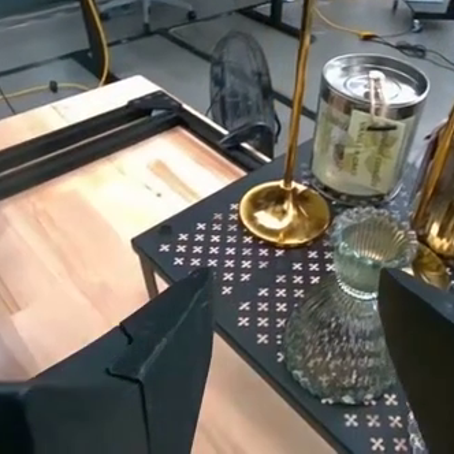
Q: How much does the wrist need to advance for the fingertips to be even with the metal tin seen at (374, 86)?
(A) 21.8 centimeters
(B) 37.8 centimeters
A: A
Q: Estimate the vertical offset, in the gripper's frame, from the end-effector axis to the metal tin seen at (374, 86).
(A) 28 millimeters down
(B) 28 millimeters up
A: B
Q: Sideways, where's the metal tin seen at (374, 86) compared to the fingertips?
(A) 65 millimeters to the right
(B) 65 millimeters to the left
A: A
